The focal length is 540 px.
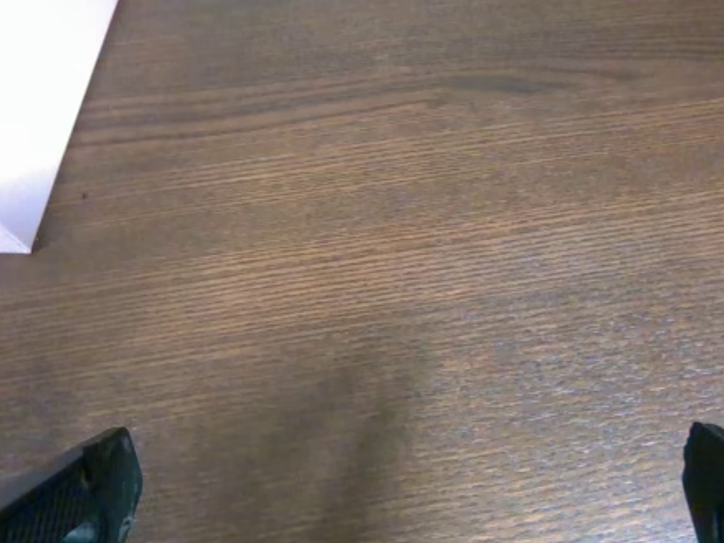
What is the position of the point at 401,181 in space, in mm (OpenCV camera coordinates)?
(17, -38, 226)

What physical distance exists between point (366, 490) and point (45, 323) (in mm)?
132

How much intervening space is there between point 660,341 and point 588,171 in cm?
7.8

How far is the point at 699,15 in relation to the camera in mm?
268

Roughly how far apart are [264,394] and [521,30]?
8.52 inches

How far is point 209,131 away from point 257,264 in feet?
0.241

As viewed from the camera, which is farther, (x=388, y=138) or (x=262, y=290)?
(x=388, y=138)

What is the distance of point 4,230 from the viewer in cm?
20.6

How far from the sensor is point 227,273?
0.687 feet

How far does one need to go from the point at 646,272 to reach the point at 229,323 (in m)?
0.160

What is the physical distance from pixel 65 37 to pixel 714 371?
30.3cm

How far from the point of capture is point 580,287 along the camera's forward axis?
199mm

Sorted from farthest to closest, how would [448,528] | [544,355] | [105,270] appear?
1. [105,270]
2. [544,355]
3. [448,528]

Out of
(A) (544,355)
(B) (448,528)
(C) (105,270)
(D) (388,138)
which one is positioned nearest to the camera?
(B) (448,528)

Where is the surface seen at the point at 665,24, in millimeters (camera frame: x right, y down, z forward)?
(158, -129, 266)

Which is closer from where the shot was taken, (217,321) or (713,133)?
(217,321)

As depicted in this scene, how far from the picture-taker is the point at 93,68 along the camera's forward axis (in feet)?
0.867

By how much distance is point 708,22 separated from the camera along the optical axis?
26.5cm

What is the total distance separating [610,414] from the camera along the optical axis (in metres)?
0.177

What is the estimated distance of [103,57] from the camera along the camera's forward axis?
10.58 inches

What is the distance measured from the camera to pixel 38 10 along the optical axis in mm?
231

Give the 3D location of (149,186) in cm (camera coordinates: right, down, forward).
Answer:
(-8.9, -3.6, 23.1)

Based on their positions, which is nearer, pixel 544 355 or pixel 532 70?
pixel 544 355
